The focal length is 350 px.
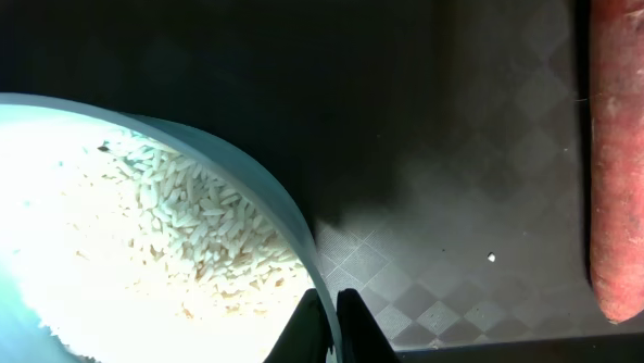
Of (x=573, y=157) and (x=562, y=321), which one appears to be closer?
(x=573, y=157)

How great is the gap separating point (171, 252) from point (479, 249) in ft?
0.327

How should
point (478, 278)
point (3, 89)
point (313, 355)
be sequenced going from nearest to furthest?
point (313, 355)
point (3, 89)
point (478, 278)

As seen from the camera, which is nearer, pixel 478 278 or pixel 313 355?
pixel 313 355

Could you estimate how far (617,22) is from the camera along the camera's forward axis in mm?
78

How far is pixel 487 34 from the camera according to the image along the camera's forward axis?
9.4 centimetres

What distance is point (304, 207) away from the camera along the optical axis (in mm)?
112

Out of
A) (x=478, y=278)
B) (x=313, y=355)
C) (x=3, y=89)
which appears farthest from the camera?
(x=478, y=278)

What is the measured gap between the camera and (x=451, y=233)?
0.116 m

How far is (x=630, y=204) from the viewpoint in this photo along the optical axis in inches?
3.66

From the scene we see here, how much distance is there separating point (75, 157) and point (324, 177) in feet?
0.233

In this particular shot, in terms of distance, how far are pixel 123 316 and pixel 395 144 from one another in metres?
0.105

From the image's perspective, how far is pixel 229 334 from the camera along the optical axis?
0.383 ft

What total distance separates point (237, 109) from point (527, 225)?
99 mm

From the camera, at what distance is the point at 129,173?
0.331ft

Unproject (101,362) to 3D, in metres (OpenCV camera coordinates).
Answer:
(-0.077, 0.063, 0.123)

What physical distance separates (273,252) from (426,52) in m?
0.072

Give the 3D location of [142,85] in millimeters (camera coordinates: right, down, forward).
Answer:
(-50, -27, 98)

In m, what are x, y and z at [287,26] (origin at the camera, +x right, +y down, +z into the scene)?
(-0.009, -0.041, 0.093)

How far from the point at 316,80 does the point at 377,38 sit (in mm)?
20

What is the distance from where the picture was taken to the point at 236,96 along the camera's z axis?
0.327 feet

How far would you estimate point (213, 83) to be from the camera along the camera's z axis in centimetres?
9.8

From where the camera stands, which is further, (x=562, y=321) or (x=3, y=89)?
(x=562, y=321)
